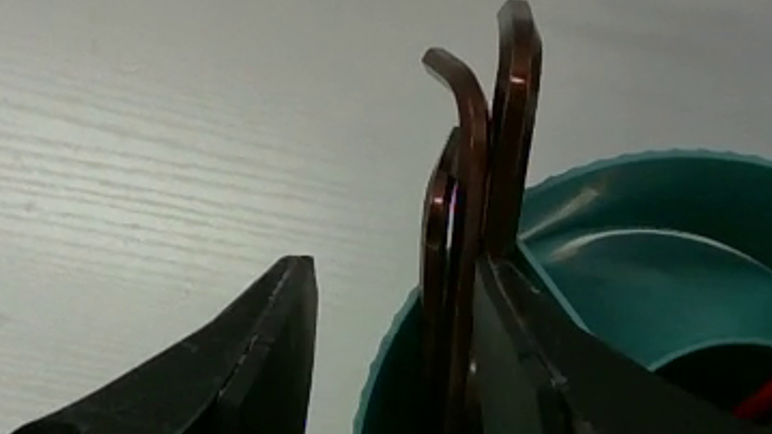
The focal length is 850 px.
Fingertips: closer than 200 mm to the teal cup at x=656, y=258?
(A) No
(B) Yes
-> B
